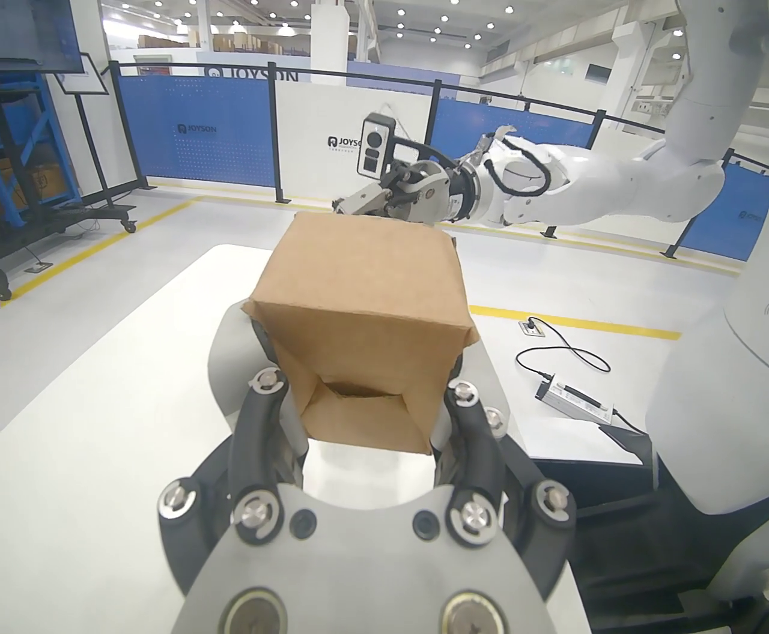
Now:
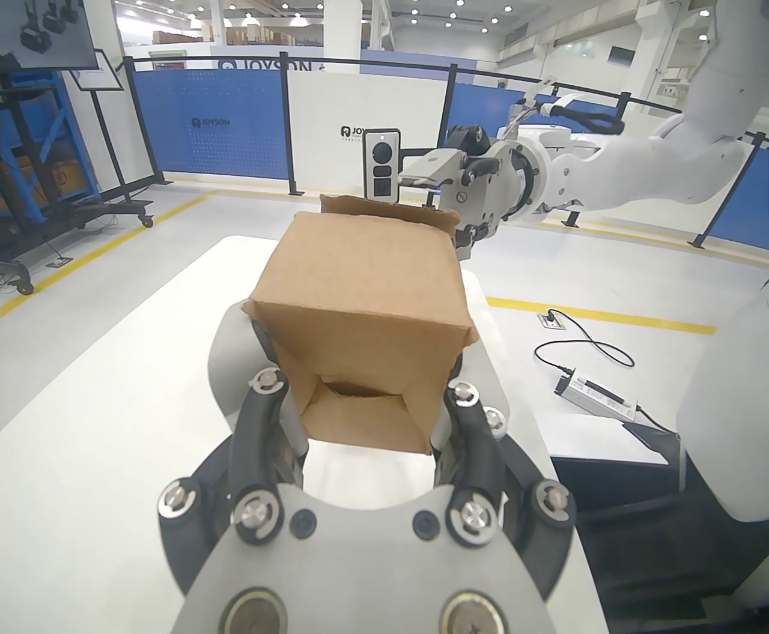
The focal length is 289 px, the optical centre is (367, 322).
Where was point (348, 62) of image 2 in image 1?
[334, 74]
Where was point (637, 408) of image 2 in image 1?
[613, 411]
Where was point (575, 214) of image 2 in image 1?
[554, 226]
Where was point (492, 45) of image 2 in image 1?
[474, 60]
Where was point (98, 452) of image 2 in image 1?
[94, 461]
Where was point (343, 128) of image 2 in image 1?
[330, 139]
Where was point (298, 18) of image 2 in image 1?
[285, 28]
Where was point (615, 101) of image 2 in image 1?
[591, 118]
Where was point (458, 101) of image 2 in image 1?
[442, 116]
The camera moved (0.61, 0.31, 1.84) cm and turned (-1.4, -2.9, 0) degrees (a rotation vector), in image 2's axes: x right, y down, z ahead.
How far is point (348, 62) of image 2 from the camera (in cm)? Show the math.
Same point in image 1: (334, 74)
Lens distortion: too large to triangulate
Depth ≈ 246.3 cm
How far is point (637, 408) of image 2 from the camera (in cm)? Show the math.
Same point in image 1: (613, 411)
Lens distortion: too large to triangulate
Depth ≈ 110.1 cm
